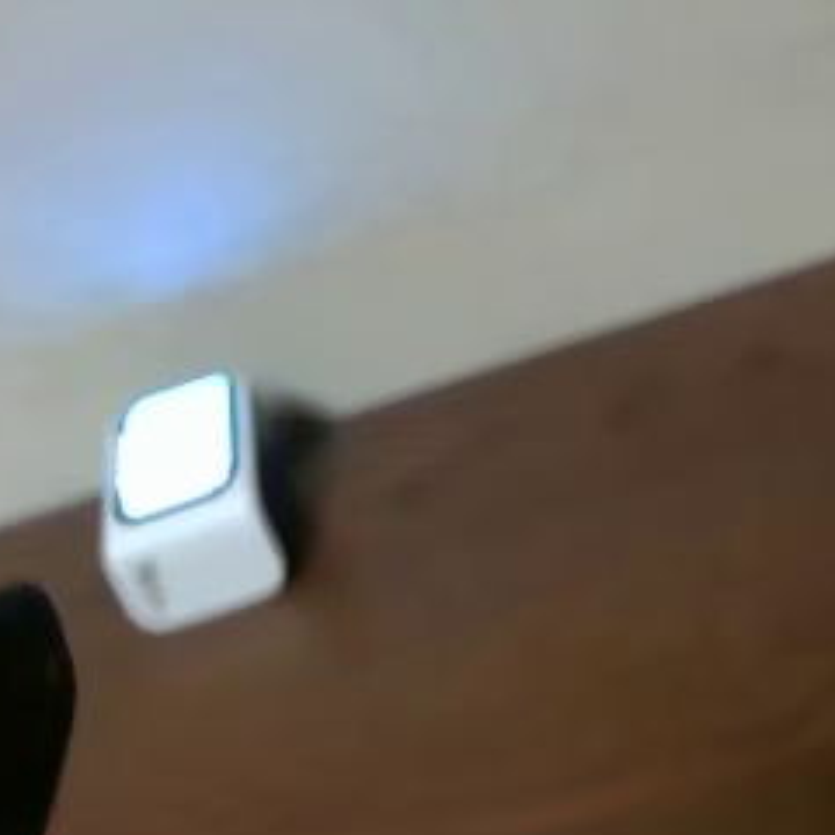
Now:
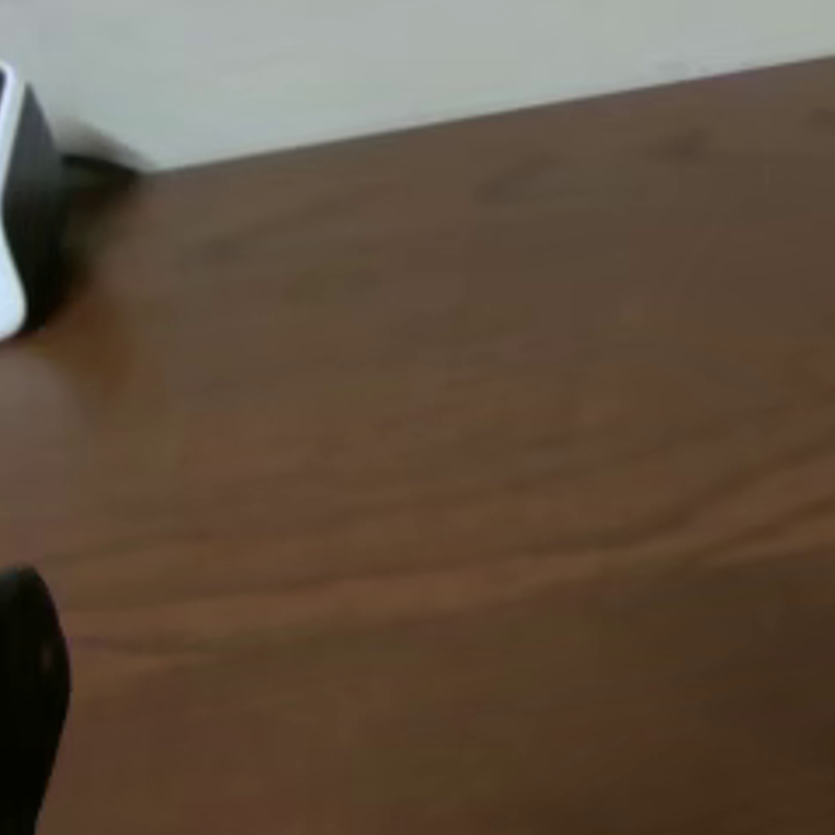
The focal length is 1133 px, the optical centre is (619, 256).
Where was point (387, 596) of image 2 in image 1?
[614, 797]
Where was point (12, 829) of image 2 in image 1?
on the gripper
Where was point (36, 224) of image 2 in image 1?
[277, 497]
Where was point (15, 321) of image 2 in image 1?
[278, 584]
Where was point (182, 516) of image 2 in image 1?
[448, 743]
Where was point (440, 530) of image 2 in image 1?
[639, 738]
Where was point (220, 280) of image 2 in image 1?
[420, 522]
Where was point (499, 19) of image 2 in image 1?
[597, 262]
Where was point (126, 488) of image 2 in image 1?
[400, 722]
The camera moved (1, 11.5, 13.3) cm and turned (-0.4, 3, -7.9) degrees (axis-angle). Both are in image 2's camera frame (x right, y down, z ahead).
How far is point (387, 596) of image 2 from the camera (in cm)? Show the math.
Same point in image 1: (614, 797)
Lens distortion: small
Without the rotation = (614, 797) rotated by (0.4, -3, 7.9) degrees = (481, 779)
Shift in y = 779 - 596 = 183 px
Pixels from centre = 779 - 256 = 523 px
Depth = (focal length × move down - pixels from centre × move ahead) / shift = (1133 × 11.5 - 523 × 13.3) / 183 = (13029.5 - 6955.9) / 183 = 6073.6 / 183 = 33.2 cm
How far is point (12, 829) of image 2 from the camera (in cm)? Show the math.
Same point in image 1: it moves with the camera, so can't triangulate
Depth by eye ≈ 8.6 cm
